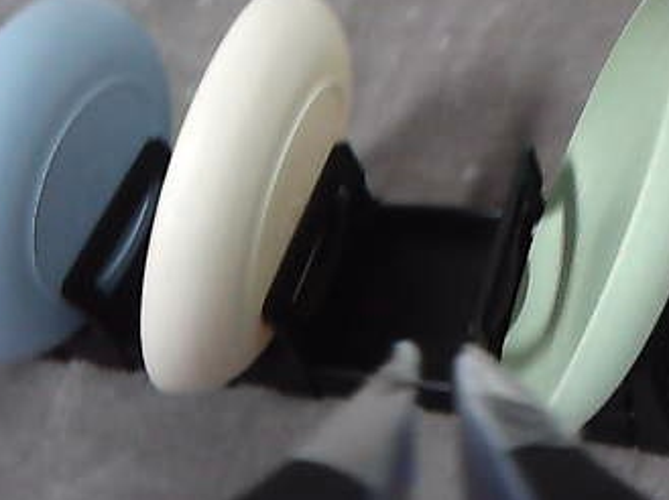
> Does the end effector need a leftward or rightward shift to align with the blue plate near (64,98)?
Left
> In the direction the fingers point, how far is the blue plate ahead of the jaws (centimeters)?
~30.3cm
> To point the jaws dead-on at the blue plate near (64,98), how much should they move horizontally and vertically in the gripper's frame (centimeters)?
17.4cm left, 4.0cm down
